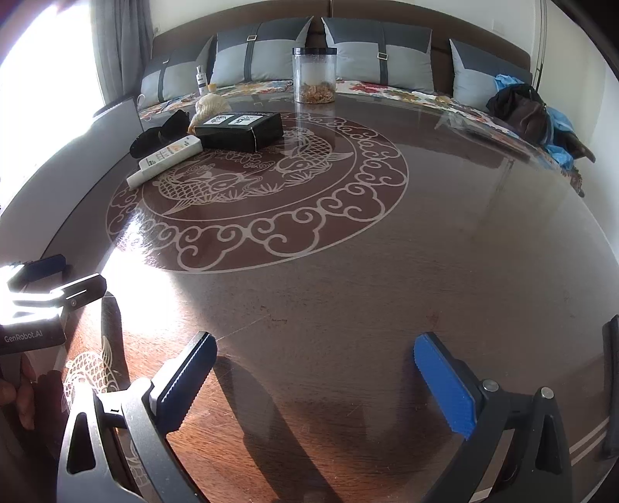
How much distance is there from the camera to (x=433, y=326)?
0.120 m

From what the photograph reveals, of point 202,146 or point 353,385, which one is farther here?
point 202,146

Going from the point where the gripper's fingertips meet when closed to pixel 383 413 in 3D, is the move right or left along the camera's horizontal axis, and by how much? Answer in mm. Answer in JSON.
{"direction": "right", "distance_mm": 32}

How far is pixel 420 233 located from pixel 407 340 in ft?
0.278

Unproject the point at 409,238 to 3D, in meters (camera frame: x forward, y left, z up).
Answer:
(0.160, -0.069, 0.019)

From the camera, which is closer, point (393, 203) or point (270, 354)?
point (270, 354)

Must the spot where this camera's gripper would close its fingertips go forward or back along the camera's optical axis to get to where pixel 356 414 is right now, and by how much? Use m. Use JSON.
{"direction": "back", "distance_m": 0.035}

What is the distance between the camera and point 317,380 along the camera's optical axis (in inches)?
4.16

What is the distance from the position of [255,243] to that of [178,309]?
68mm

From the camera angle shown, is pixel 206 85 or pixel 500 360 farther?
pixel 206 85

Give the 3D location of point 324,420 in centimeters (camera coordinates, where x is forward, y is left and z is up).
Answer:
(9.4, -0.5, -7.1)

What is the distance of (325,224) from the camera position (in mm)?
169

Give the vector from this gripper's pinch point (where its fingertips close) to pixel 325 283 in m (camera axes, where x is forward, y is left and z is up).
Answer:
(0.010, -0.006, 0.026)

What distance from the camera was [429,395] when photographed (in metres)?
0.097

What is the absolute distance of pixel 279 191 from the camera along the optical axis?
7.66 inches

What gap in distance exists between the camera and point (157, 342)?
11.5cm

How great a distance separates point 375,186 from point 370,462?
0.665 ft

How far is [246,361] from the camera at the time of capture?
0.111 metres

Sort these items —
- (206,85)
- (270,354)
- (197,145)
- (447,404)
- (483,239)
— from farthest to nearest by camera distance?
1. (206,85)
2. (197,145)
3. (483,239)
4. (270,354)
5. (447,404)

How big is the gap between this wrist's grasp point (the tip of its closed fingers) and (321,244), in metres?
0.058

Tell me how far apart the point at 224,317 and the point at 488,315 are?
163mm

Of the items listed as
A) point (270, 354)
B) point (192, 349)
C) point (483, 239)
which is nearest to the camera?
point (192, 349)

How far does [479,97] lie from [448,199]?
1221mm

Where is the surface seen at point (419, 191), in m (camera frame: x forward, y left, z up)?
(0.196, -0.097, 0.068)

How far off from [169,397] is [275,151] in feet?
0.820

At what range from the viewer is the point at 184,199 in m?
0.196

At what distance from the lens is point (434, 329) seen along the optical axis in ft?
0.390
